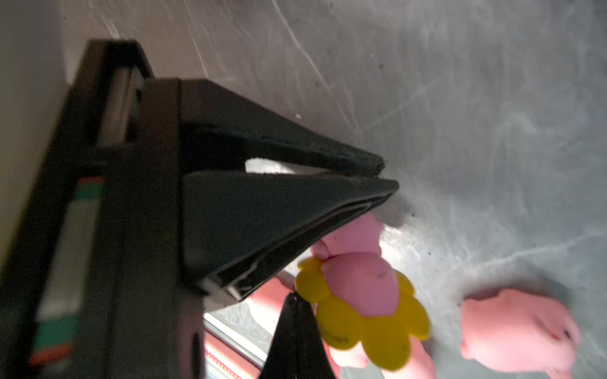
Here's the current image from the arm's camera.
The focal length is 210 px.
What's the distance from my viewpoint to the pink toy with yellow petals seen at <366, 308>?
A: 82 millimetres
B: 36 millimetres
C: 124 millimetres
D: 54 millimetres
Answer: A
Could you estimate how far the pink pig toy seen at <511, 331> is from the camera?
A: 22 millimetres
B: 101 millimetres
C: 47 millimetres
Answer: B
